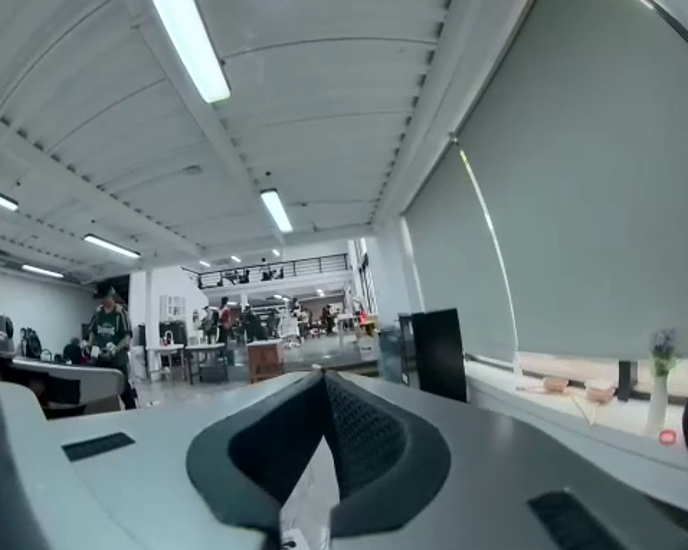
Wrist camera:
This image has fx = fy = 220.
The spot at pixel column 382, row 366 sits 308 centimeters from the camera.
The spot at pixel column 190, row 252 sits 358 centimeters from the camera.
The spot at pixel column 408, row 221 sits 322 centimeters from the camera.
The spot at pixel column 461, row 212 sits 192 centimeters from the camera.
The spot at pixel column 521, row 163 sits 111 centimeters from the camera.
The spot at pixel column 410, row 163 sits 231 centimeters from the camera.
